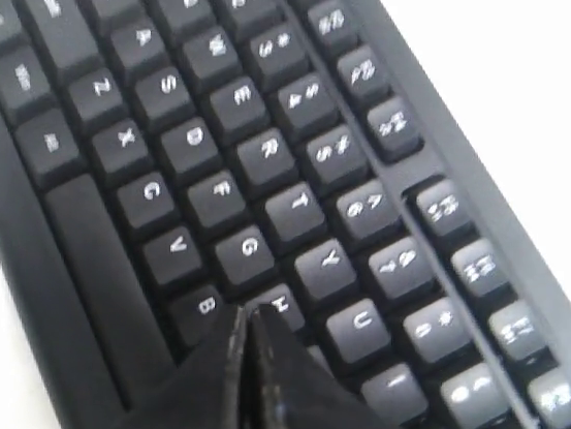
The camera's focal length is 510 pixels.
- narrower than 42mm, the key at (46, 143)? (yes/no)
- Yes.
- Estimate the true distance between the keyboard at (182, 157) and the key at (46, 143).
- About 43mm.
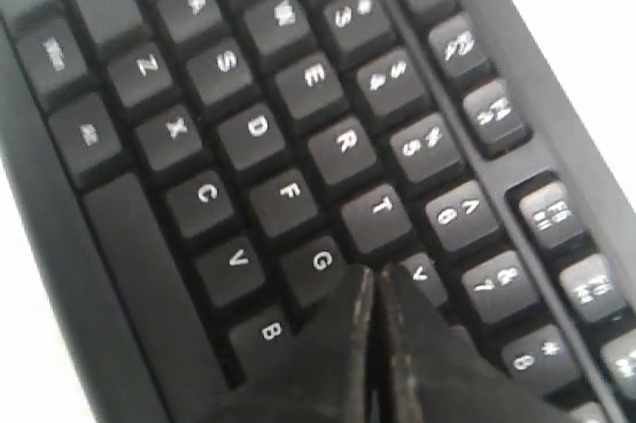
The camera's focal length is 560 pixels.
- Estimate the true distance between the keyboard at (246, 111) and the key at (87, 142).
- About 43mm.
